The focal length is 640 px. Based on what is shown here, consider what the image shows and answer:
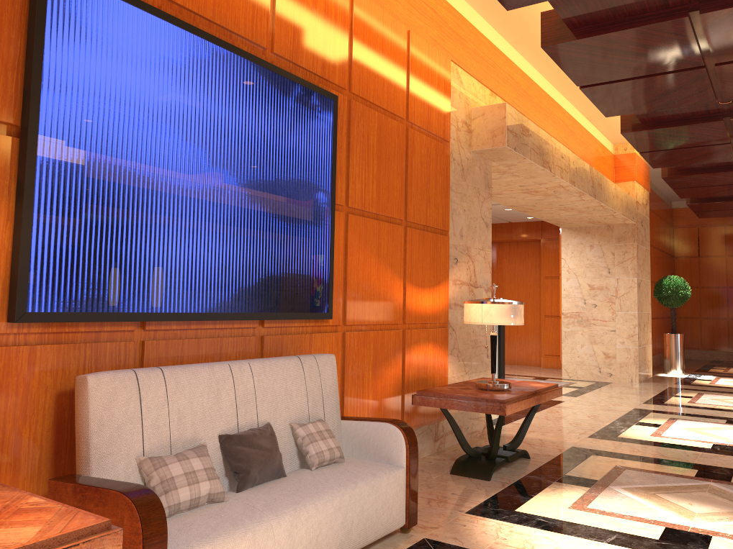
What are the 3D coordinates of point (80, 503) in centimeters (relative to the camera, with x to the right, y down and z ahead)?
(-99, 79, 225)

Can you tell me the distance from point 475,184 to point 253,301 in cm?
338

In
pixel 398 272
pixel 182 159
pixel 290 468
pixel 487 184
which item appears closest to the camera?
pixel 182 159

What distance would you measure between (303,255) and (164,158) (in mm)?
1113

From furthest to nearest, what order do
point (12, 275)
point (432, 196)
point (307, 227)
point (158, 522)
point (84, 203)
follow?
1. point (432, 196)
2. point (307, 227)
3. point (84, 203)
4. point (12, 275)
5. point (158, 522)

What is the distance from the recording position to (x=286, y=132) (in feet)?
12.1

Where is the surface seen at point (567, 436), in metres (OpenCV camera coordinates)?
(1.95, 1.56, 6.23)

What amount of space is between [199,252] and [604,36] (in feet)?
11.5

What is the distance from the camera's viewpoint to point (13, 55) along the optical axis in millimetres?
2432

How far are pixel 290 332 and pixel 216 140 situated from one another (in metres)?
1.23

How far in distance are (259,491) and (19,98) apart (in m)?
1.89

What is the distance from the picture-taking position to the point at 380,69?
468 cm

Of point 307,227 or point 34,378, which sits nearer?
point 34,378

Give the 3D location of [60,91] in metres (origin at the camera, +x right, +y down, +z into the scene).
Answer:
(-1.23, -0.74, 2.54)

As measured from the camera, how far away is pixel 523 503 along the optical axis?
13.4 ft

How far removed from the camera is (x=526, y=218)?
1211 cm

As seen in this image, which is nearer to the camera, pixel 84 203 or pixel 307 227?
pixel 84 203

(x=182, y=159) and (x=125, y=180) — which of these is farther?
(x=182, y=159)

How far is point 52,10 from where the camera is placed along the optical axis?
98.7 inches

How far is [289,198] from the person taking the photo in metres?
3.72

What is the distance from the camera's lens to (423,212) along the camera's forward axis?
521cm

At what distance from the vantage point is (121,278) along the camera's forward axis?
2778mm

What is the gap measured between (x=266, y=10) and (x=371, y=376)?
8.19 ft
